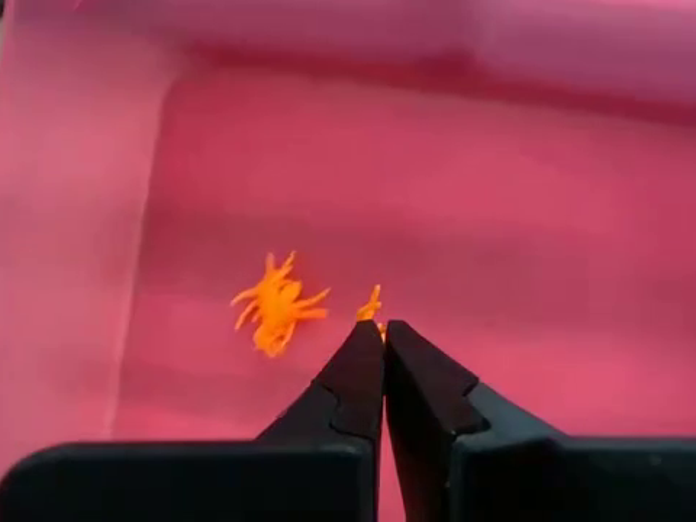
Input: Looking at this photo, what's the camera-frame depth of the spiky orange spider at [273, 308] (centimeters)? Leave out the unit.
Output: 16.6
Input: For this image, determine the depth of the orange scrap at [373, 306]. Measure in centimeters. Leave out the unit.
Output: 17.1
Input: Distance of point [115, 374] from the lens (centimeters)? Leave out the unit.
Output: 17.3
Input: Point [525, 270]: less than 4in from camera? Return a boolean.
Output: False
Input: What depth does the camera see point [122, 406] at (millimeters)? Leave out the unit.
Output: 173
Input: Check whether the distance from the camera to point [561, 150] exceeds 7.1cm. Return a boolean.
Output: True
